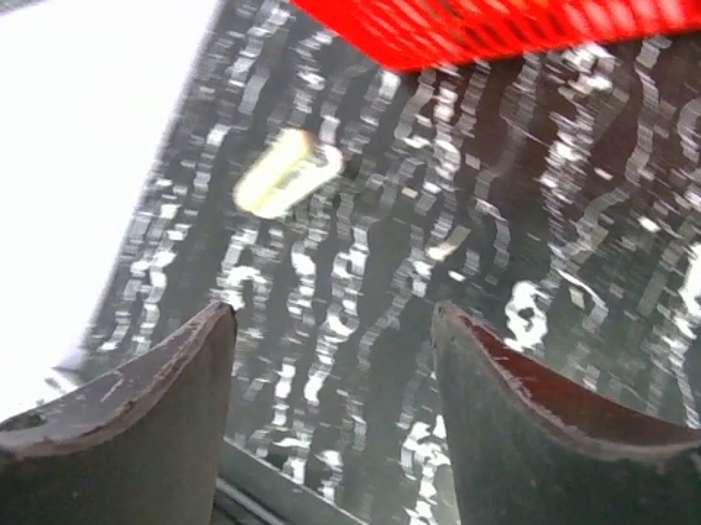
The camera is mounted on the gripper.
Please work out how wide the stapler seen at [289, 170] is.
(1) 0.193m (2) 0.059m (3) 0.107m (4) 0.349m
(2)
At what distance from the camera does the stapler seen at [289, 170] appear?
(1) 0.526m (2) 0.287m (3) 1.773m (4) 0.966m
(1)
